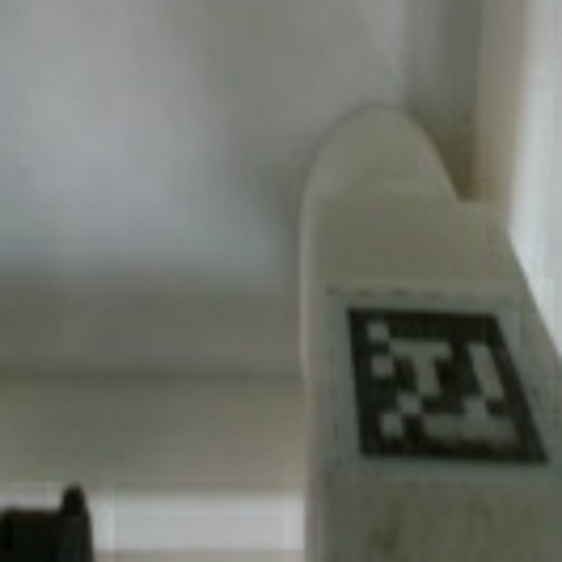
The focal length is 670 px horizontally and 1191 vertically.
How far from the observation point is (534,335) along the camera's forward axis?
0.083 meters

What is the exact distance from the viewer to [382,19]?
0.127 meters

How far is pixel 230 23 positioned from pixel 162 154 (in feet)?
0.067

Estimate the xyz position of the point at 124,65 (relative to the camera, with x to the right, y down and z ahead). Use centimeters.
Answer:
(-3.0, -2.4, 13.0)

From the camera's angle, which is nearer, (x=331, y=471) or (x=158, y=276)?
(x=331, y=471)

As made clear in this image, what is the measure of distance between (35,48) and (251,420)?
0.191 ft

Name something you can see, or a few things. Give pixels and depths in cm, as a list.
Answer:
- leg (437, 373): 7.9 cm

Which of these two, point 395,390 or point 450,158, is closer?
point 395,390

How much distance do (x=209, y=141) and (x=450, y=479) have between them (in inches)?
3.05

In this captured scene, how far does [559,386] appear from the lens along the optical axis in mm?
77

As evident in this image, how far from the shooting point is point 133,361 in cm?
14.4

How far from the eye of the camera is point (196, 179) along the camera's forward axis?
13.5 cm

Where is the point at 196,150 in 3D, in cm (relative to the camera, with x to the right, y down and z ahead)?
(-1.7, -1.5, 13.4)

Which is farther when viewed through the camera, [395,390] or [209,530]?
[209,530]

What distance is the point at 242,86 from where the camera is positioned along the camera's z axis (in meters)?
0.131

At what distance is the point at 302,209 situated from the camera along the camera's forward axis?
0.136 meters

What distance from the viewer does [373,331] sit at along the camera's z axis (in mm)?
85
